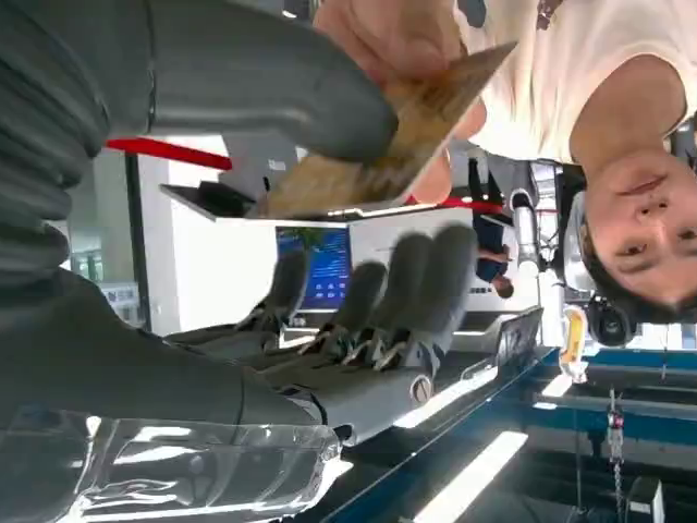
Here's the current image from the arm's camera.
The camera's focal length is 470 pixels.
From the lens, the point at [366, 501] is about 2.69 metres away.
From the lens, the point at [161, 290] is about 3.56 metres away.
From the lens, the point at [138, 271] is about 3.69 metres away.
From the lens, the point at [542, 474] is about 3.32 metres away.
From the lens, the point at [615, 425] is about 1.74 metres away.
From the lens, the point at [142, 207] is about 3.62 metres away.
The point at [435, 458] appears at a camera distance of 3.39 metres.
